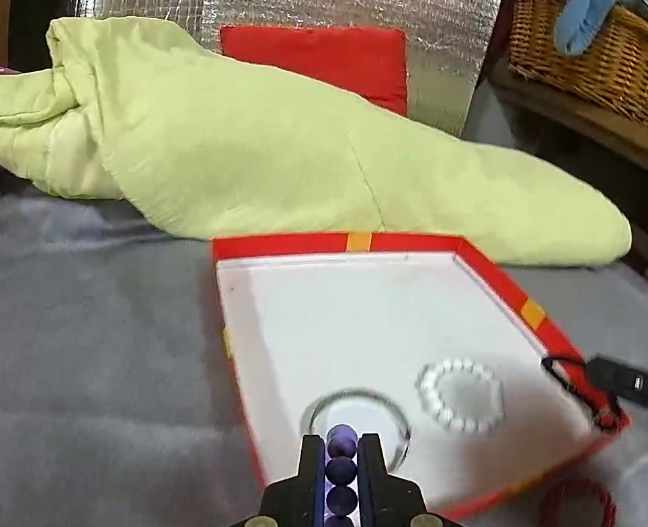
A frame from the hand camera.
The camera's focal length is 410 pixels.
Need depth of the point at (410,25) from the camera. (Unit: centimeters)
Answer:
86.2 centimeters
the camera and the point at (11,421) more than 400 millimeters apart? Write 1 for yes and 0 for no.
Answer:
0
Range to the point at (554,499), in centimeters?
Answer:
20.1 centimeters
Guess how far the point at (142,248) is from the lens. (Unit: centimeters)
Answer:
37.8 centimeters
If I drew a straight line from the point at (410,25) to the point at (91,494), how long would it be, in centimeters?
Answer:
103.7 centimeters
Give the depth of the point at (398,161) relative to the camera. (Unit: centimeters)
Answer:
42.1 centimeters
